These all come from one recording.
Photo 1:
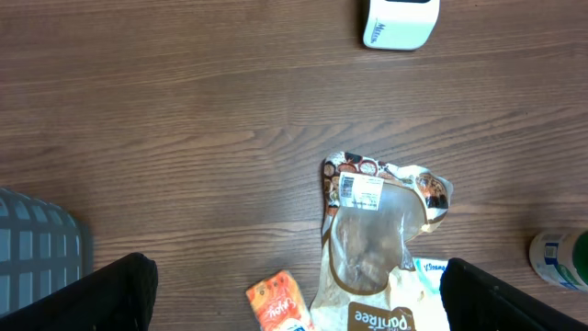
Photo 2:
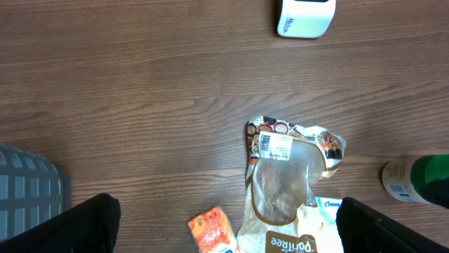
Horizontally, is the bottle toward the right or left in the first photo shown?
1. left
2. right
2. right

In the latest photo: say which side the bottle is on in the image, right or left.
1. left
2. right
2. right

